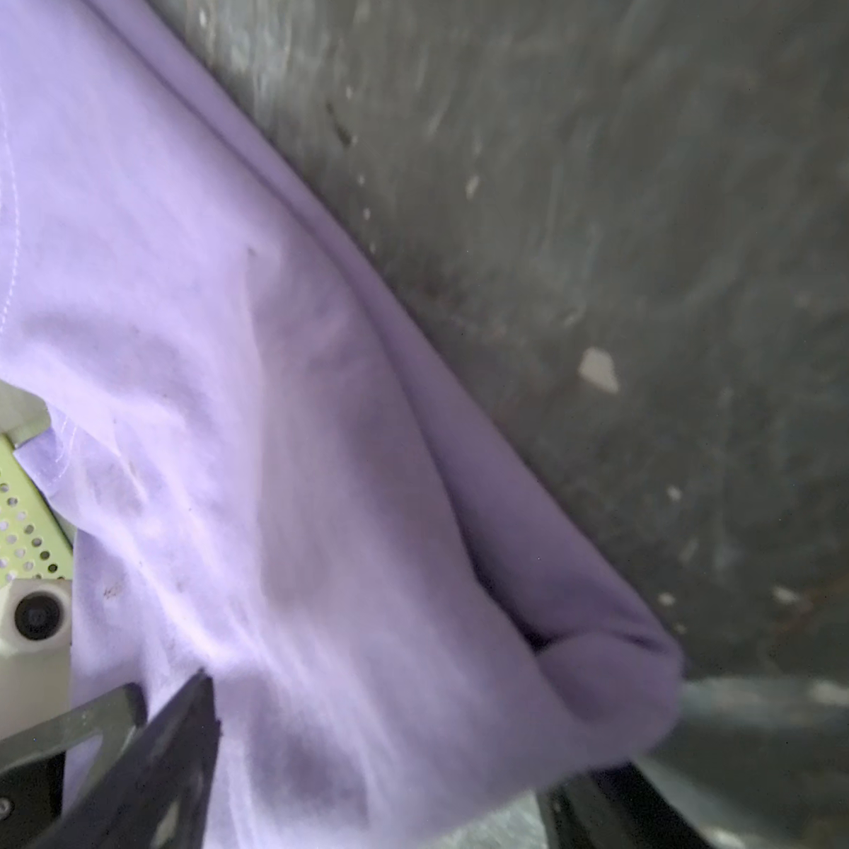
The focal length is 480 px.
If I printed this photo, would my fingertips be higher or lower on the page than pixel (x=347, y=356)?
Lower
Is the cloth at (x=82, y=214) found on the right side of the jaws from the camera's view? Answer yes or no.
No
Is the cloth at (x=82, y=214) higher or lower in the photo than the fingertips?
Higher
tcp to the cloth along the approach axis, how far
2.2 inches
